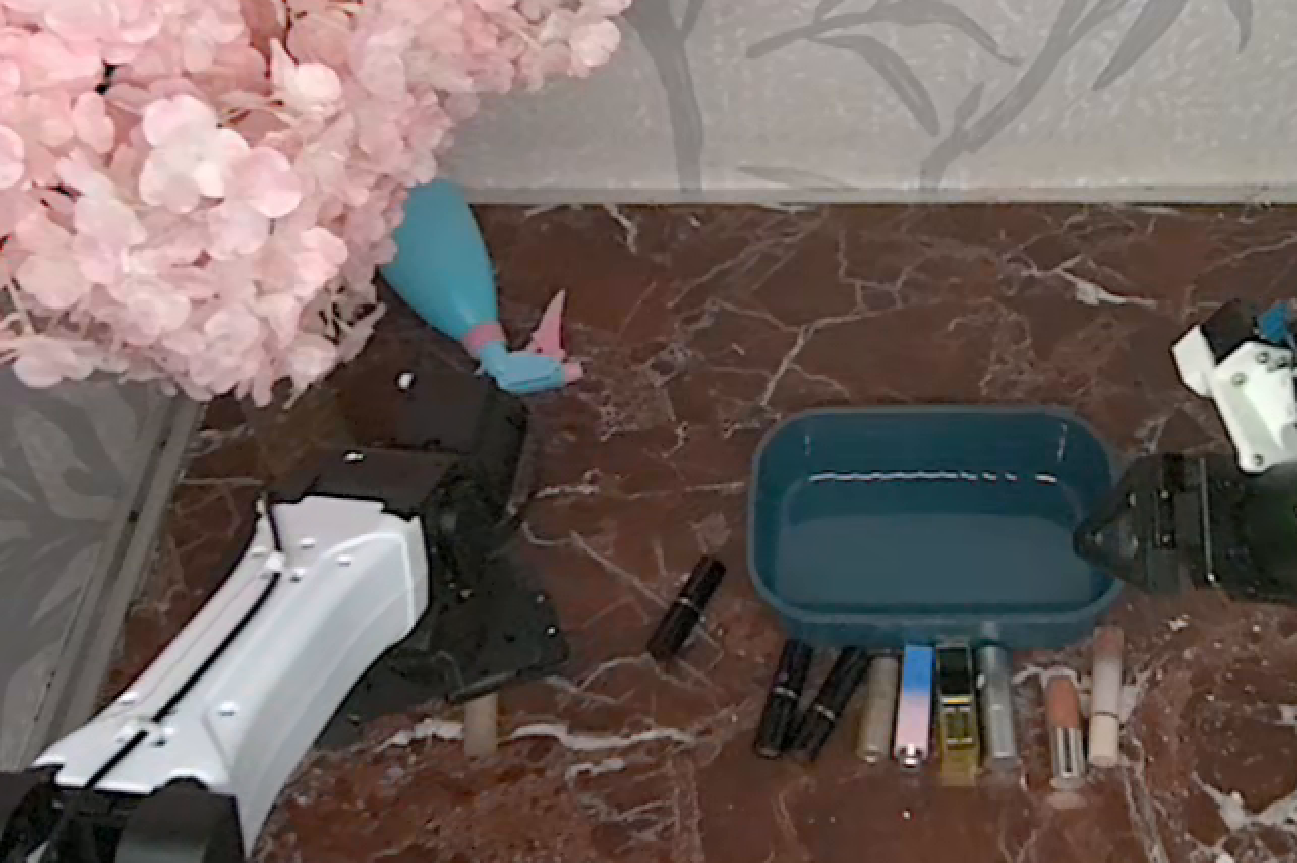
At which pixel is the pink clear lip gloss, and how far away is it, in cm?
(1062, 690), 94.4 cm
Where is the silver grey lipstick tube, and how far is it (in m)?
(995, 676), 0.945 m
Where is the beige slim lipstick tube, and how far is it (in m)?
(880, 672), 0.949 m
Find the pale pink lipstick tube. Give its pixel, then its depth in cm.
(1108, 648), 96.6 cm
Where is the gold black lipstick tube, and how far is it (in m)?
(961, 660), 0.946 m
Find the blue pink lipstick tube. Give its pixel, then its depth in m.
(916, 672), 0.943 m
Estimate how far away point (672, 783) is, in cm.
91.6
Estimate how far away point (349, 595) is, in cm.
57.5
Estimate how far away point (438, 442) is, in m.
0.718
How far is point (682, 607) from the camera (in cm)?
97.5
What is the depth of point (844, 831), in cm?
90.1
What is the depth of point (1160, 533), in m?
0.694
